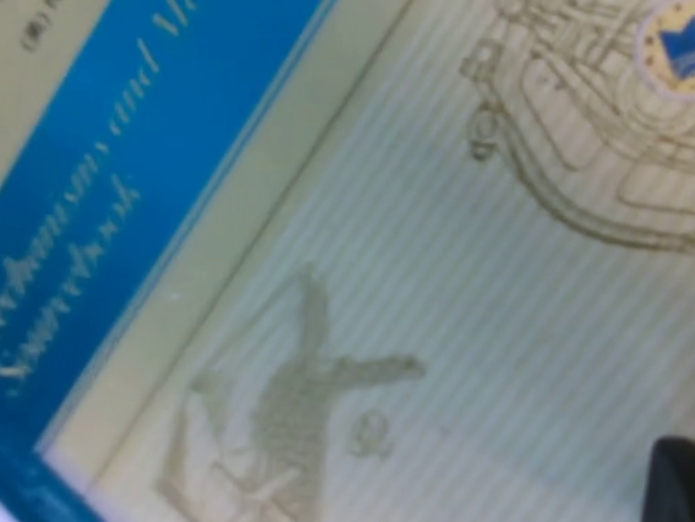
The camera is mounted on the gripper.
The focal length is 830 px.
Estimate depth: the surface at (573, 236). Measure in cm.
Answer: 12.8 cm
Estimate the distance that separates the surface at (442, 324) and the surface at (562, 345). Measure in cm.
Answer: 1.9 cm
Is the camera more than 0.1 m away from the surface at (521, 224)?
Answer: yes
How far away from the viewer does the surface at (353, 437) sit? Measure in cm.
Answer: 13.7 cm
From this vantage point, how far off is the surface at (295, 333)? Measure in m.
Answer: 0.142 m
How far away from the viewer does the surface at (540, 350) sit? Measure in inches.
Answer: 5.1 in
